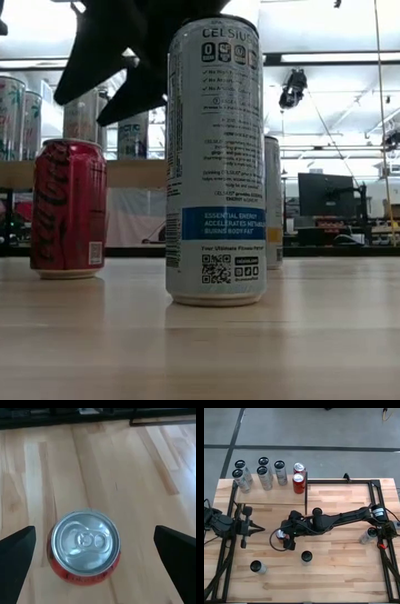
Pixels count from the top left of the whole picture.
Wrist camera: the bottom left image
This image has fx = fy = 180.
Edge to edge, how wide is the short red aluminium can at (85,546)?
2.3 inches

What is the distance between the camera and the short red aluminium can at (85,546)?
5.4 inches

